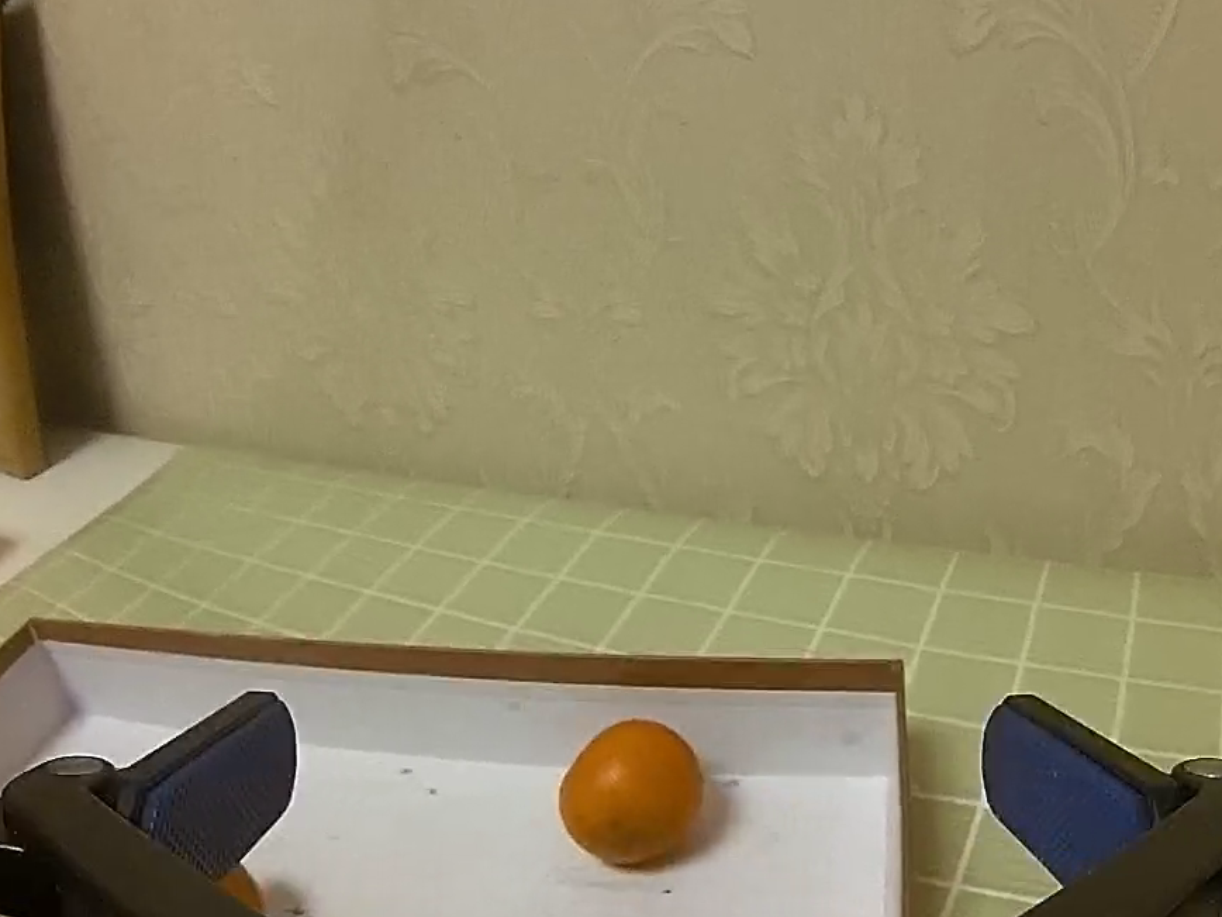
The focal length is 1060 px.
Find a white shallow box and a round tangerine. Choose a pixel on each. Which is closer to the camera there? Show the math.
White shallow box: at (420, 814), depth ≈ 31.4 cm
Round tangerine: at (631, 795), depth ≈ 27.3 cm
Comparison: 27.3 < 31.4
Answer: round tangerine
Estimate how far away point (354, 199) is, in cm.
51.3
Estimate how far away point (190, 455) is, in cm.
59.2
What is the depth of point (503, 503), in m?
0.490
